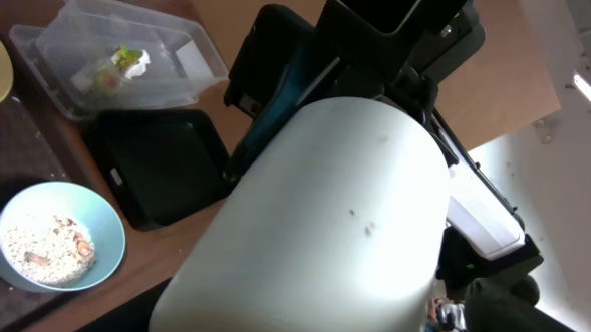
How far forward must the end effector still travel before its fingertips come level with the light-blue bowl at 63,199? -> 24.9 centimetres more.
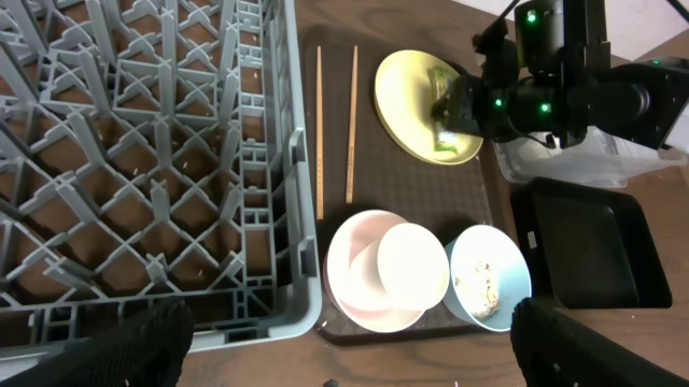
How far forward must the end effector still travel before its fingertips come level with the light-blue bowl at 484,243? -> 29.7 centimetres more.
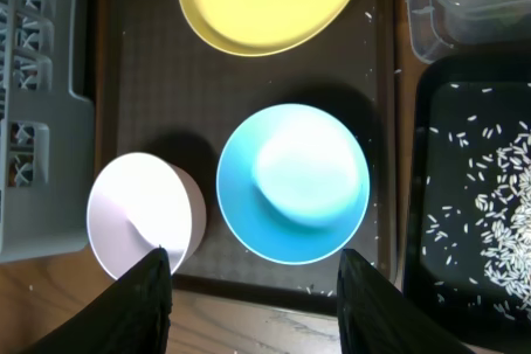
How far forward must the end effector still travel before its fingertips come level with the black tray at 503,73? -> 19.7 centimetres more.
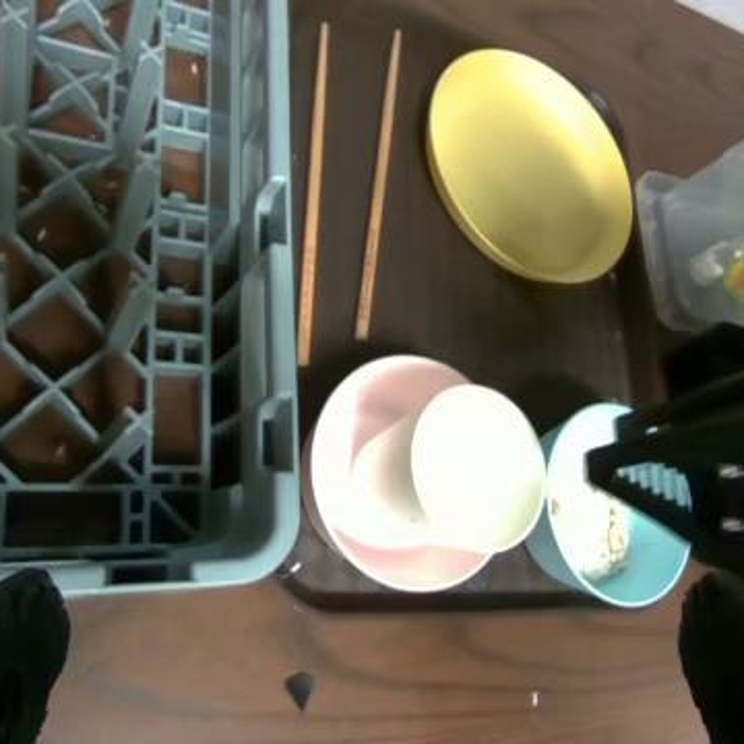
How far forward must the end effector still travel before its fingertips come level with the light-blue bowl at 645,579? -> 25.3 centimetres more.
